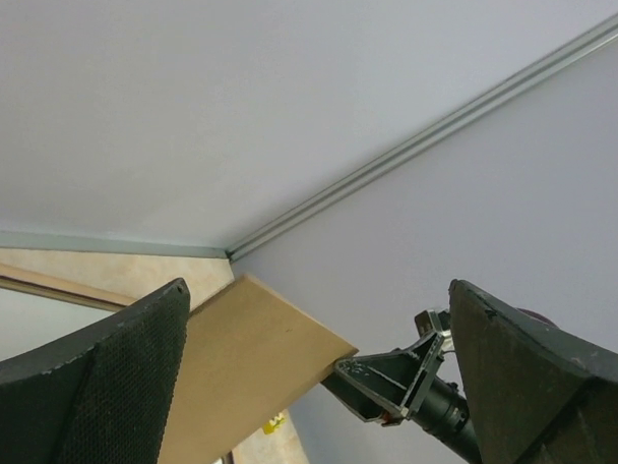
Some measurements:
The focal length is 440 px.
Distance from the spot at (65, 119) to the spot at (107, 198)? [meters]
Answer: 0.178
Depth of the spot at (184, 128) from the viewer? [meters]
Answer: 0.517
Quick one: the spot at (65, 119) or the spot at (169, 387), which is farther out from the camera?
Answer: spot at (65, 119)
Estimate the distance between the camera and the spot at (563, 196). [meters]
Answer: 0.759
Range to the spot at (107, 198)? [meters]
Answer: 0.585
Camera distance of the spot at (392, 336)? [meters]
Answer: 0.856
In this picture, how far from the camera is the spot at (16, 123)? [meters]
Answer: 0.402
